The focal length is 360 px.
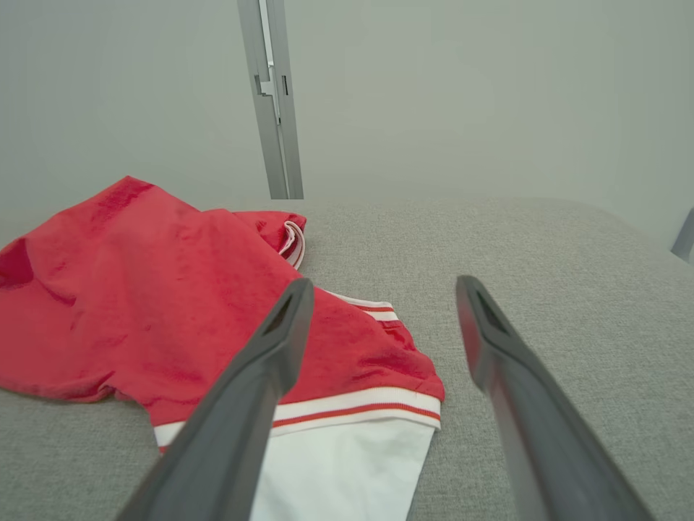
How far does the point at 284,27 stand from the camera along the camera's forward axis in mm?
659

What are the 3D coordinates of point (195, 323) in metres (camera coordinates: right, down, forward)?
(-0.099, 0.041, 0.240)

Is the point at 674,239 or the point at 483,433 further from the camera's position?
the point at 674,239

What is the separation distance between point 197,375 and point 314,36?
0.661 meters

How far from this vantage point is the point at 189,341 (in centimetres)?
22.7

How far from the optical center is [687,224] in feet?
2.646

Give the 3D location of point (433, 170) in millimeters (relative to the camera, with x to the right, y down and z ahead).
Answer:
(191, -198, 775)

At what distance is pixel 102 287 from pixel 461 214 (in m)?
0.379

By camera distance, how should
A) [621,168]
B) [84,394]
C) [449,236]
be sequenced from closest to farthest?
1. [84,394]
2. [449,236]
3. [621,168]

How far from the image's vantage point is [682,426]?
198mm

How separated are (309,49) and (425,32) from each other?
0.220m

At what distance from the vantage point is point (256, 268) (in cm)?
26.5

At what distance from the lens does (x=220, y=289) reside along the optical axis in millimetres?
268

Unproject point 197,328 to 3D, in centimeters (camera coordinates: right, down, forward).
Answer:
(-9.6, 4.4, 23.6)

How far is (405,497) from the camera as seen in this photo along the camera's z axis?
17.8cm

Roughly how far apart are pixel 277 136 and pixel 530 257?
58.7cm

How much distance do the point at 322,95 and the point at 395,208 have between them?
14.76 inches

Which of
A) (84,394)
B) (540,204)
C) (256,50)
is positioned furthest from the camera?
(256,50)

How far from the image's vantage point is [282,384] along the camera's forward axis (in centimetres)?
8.4

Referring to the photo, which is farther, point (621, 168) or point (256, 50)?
point (621, 168)

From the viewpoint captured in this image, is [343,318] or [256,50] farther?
[256,50]

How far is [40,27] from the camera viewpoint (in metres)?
0.676

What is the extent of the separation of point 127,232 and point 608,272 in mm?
442
